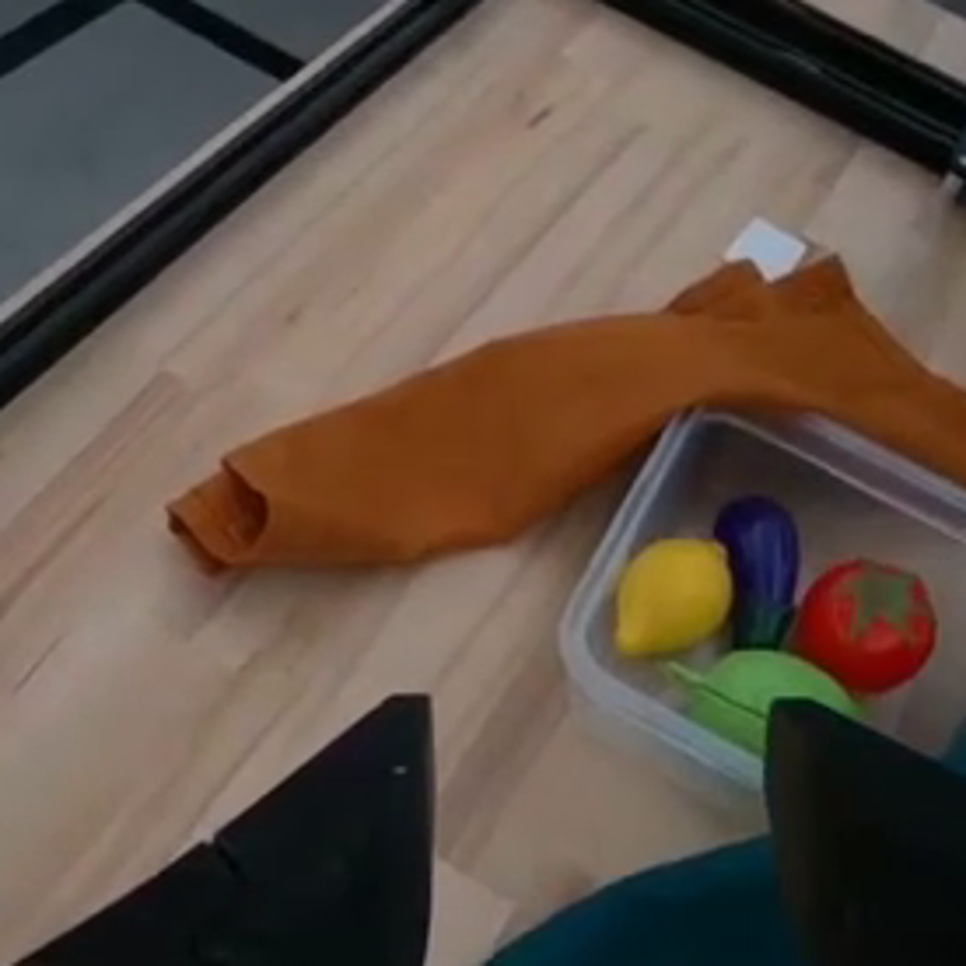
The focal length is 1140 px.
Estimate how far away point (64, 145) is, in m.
1.851
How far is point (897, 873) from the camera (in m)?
0.079
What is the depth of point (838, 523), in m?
0.523
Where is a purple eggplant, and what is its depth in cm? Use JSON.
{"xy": [754, 530], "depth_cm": 48.7}
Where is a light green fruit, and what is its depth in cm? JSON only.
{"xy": [729, 691], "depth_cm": 43.5}
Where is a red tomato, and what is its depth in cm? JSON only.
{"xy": [862, 638], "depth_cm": 45.6}
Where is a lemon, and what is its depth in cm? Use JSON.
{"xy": [677, 586], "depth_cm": 45.6}
